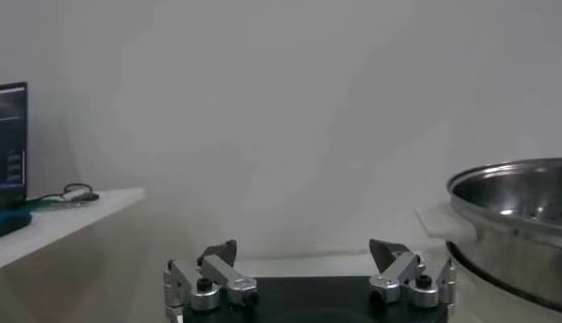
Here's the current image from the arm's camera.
Question: Is distance camera to the steamer wall seen at (x=535, y=231) smaller than 0.1 meters?
Answer: No.

Question: Is distance camera to pixel (x=194, y=236) smaller than 0.41 meters?
Answer: No.

Question: Is distance camera to pixel (x=146, y=148) smaller than 0.5 meters?
Answer: No.

